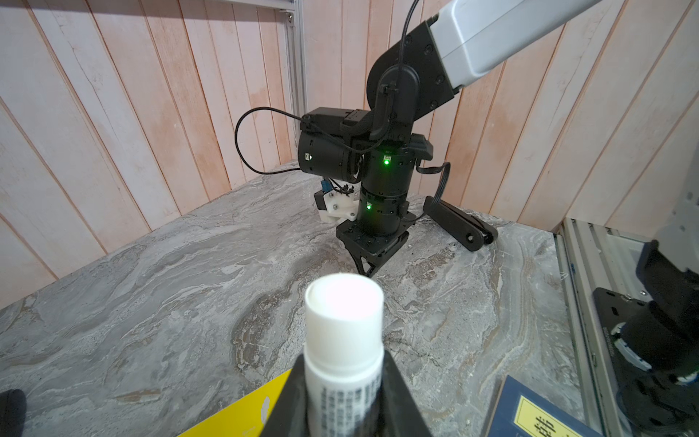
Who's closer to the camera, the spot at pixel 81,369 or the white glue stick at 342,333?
The white glue stick at 342,333

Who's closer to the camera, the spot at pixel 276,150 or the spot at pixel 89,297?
The spot at pixel 89,297

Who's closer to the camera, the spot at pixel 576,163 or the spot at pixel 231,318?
The spot at pixel 231,318

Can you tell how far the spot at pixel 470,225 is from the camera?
0.457m

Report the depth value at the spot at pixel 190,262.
0.427m

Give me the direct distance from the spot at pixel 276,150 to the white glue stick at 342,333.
0.756m

